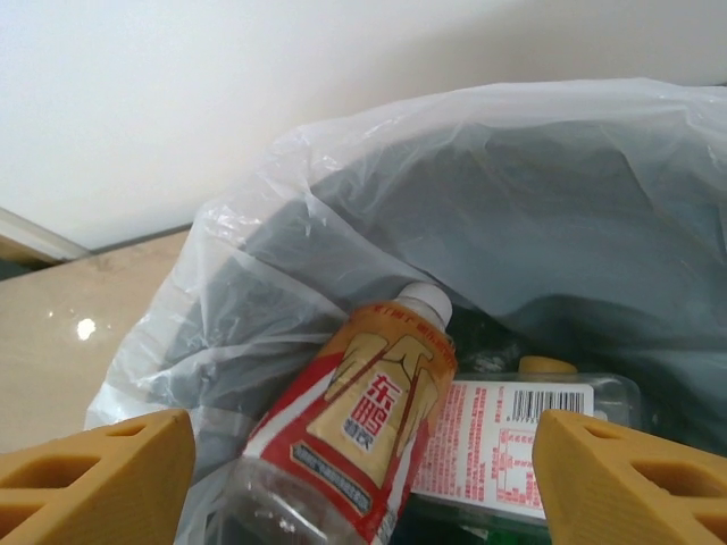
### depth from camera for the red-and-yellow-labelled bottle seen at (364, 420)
Approximately 166 mm

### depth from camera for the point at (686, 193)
Approximately 130 mm

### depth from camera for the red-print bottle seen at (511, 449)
Approximately 182 mm

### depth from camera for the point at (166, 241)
Approximately 574 mm

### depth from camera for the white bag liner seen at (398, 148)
Approximately 159 mm

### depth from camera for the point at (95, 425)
Approximately 155 mm

